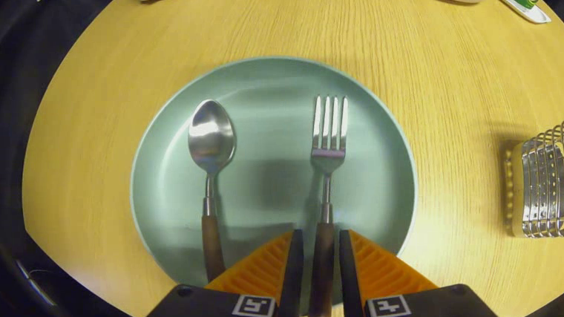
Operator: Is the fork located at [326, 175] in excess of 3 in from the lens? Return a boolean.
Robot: true
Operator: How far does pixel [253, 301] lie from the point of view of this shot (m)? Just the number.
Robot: 0.071
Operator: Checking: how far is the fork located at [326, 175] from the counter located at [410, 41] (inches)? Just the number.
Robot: 7.2
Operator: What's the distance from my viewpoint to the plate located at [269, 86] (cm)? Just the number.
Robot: 18.6
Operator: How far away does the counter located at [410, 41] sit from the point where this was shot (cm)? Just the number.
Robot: 19.5
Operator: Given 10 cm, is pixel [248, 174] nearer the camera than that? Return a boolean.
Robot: false
